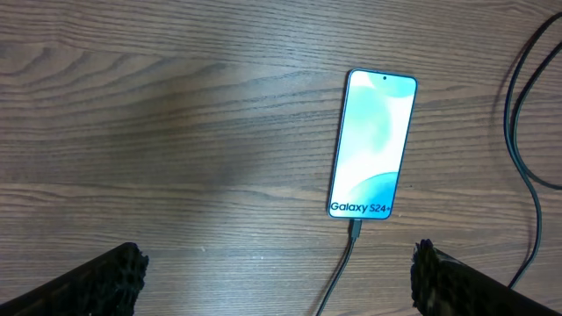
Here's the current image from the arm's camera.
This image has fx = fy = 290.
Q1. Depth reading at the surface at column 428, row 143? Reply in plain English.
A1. The camera sees the surface at column 428, row 143 at a depth of 32.0 cm.

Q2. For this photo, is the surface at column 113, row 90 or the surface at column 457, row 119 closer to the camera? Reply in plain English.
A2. The nearer to the camera, of the surface at column 113, row 90 and the surface at column 457, row 119, is the surface at column 113, row 90.

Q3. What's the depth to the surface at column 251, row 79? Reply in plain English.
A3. Along the camera's viewing axis, the surface at column 251, row 79 is 27.4 cm out.

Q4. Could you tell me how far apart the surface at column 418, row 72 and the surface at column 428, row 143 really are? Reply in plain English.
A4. From the surface at column 418, row 72 to the surface at column 428, row 143 it is 8.0 cm.

